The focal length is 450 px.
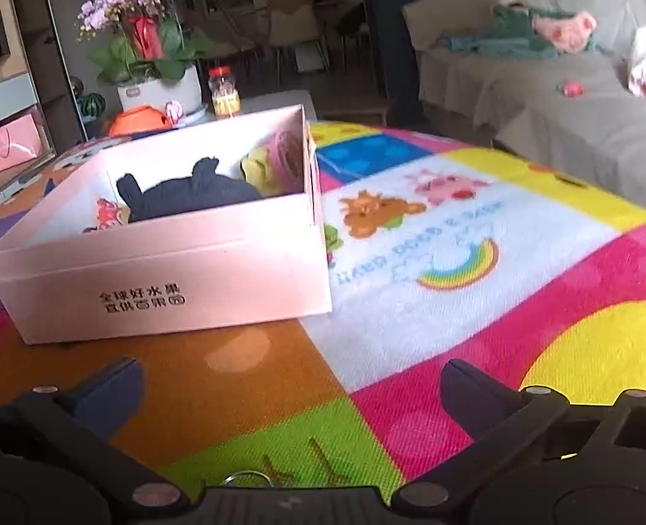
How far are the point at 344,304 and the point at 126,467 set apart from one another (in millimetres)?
187

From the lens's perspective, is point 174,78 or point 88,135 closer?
point 174,78

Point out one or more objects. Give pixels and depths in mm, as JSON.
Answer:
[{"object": "colourful play-mat-covered counter", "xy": [466, 231], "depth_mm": 276}, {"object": "black plush toy", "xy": [186, 195], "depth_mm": 237}, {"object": "pink box", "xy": [161, 279], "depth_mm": 223}]

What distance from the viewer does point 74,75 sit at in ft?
8.593

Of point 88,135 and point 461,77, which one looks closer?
point 461,77

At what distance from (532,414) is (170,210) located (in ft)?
0.678

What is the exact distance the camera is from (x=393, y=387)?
0.189 meters

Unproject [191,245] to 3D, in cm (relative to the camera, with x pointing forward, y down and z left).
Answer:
(21.4, -0.8, 6.3)

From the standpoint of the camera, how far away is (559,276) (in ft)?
0.724

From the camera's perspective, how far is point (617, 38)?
1189 millimetres

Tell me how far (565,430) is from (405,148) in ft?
1.246

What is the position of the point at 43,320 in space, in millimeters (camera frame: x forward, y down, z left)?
(236, 36, 168)

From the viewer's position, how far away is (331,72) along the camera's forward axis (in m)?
3.711

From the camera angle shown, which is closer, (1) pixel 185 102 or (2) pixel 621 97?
(2) pixel 621 97

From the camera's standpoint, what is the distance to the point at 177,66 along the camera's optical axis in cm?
114.6

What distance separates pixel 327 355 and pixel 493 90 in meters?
1.106

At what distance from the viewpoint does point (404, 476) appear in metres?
0.151

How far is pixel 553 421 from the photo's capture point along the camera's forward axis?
0.240ft
